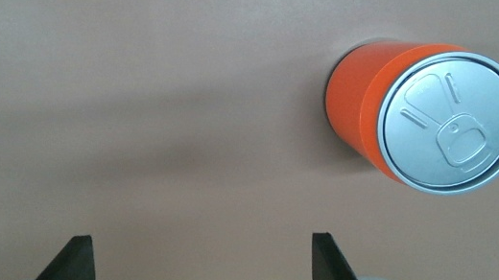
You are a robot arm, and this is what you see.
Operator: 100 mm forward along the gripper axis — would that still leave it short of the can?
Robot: yes
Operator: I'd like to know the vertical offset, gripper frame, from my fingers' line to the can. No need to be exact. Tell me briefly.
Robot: Offset is 21 mm up.
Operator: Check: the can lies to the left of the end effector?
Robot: no
